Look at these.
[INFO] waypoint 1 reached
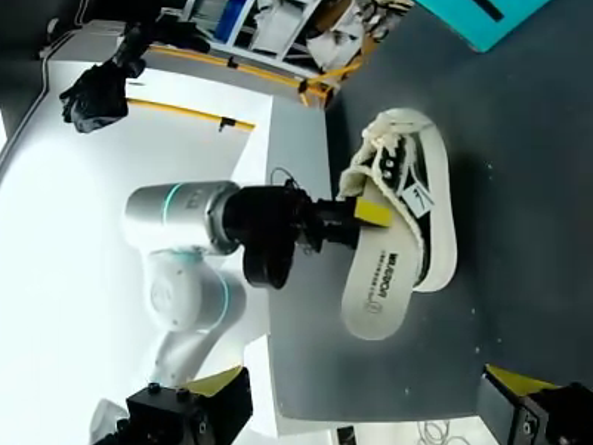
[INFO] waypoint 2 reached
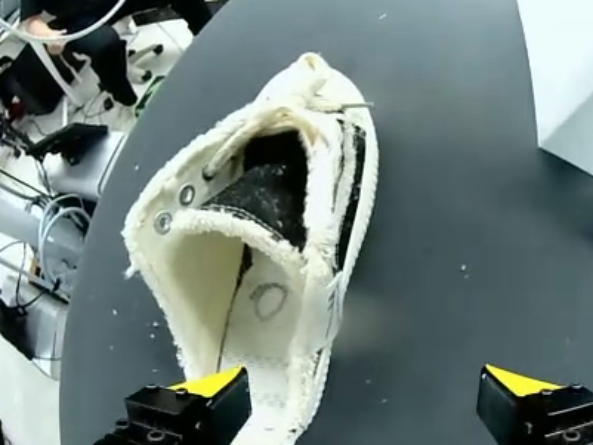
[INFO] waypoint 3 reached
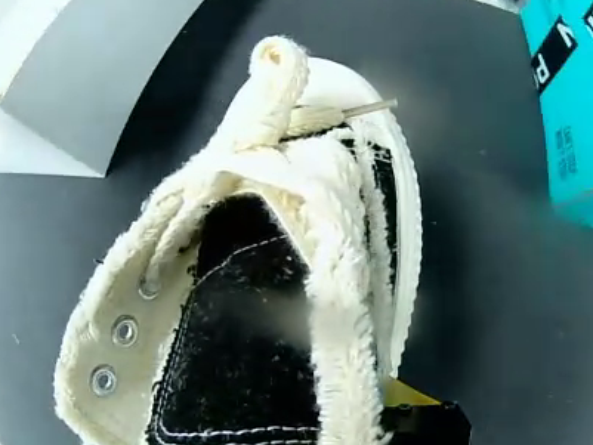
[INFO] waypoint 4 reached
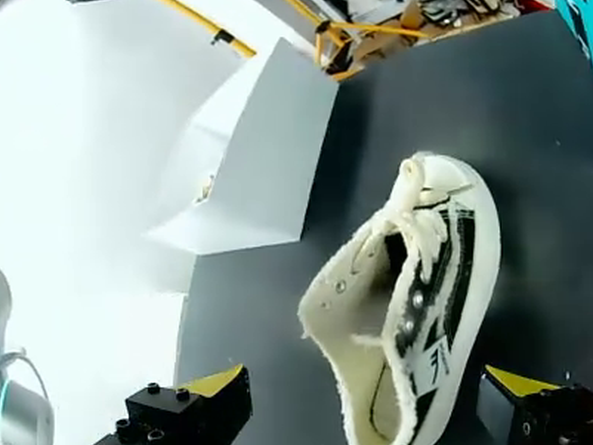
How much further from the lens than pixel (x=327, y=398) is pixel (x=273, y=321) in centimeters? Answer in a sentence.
Pixel (x=273, y=321) sits deeper in the scene than pixel (x=327, y=398), by 11.6 cm.
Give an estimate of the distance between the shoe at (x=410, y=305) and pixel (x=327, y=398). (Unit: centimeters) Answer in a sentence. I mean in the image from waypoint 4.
The straight-line distance between the shoe at (x=410, y=305) and pixel (x=327, y=398) is 19.1 cm.
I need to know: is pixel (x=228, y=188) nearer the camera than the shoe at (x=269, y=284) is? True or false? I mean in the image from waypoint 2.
True
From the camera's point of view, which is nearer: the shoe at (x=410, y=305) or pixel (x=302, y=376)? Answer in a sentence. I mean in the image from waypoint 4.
In the depth comparison of the shoe at (x=410, y=305) and pixel (x=302, y=376), the closer one is the shoe at (x=410, y=305).
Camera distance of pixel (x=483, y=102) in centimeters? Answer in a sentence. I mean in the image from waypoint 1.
The range from the camera to pixel (x=483, y=102) is 31.2 cm.
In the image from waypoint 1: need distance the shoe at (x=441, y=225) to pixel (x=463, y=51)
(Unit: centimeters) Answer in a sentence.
A straight line from the shoe at (x=441, y=225) to pixel (x=463, y=51) would be 26.8 cm long.
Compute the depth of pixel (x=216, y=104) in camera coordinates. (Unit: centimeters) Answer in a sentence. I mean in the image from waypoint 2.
Pixel (x=216, y=104) sits 26.9 cm from the camera.
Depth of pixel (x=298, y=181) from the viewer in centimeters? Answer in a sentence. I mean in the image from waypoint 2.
The estimated depth of pixel (x=298, y=181) from the camera is 14.9 cm.
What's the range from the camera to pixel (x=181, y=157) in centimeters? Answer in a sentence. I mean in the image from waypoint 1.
The camera is separated from pixel (x=181, y=157) by 191.7 cm.
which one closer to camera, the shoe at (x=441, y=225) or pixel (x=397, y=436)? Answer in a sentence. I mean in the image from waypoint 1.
Comparing how far the shoe at (x=441, y=225) and pixel (x=397, y=436) are from the camera, the nearer is the shoe at (x=441, y=225).
